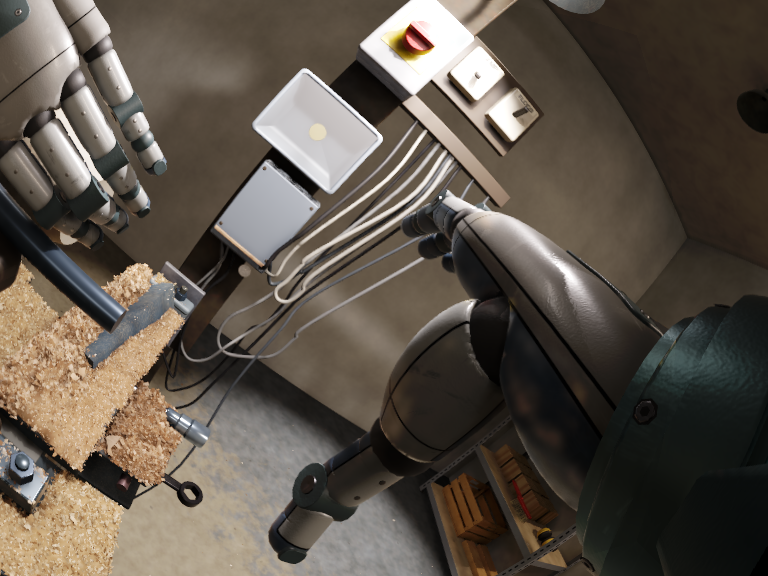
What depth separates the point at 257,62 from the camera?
5.089 feet

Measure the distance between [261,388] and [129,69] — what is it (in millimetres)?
1915

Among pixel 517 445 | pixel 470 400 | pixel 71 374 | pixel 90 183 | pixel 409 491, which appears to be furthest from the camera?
pixel 517 445

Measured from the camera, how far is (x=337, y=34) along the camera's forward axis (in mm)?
1553

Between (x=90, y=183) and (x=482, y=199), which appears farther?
(x=482, y=199)

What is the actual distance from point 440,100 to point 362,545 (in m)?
2.222

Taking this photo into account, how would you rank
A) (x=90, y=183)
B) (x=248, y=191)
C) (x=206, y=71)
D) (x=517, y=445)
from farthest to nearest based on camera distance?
(x=517, y=445) > (x=206, y=71) > (x=248, y=191) > (x=90, y=183)

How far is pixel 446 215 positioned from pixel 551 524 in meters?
2.404

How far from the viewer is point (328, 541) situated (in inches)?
53.40

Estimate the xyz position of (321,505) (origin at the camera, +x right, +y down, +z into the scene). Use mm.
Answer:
(-20, 69, 103)

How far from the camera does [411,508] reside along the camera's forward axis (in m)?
2.004

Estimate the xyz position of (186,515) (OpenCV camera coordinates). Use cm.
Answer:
(-67.2, 77.4, 98.4)

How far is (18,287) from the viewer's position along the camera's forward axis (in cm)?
28.0

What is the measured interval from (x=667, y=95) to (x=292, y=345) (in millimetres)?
2553

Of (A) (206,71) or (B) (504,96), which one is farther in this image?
(A) (206,71)

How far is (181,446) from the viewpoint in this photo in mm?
1209

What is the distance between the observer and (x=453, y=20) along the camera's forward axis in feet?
1.328

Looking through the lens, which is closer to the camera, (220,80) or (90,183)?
(90,183)

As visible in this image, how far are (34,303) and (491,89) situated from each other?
0.685 metres

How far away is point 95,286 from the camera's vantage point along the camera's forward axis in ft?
0.444

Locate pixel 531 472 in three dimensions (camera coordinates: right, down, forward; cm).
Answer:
(94.6, 118.3, 207.1)

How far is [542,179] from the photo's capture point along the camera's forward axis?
76.68 inches

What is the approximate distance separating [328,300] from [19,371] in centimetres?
184.4
